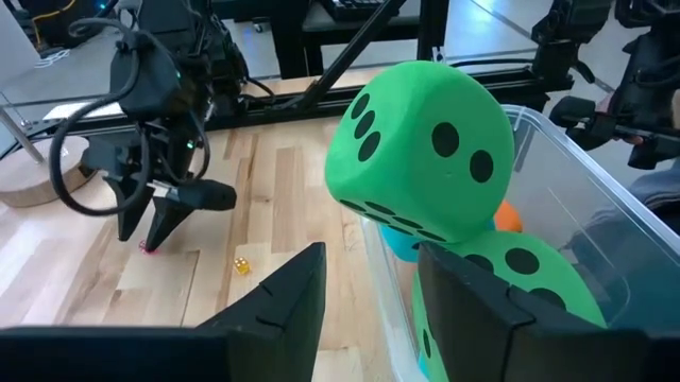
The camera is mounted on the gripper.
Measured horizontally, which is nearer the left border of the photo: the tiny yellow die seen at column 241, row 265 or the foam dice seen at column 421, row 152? the tiny yellow die
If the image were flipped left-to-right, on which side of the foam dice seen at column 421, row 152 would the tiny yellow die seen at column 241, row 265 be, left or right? right
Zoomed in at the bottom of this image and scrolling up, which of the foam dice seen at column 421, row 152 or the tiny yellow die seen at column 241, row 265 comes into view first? the tiny yellow die
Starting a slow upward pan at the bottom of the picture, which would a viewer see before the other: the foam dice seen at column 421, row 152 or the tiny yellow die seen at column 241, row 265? the tiny yellow die
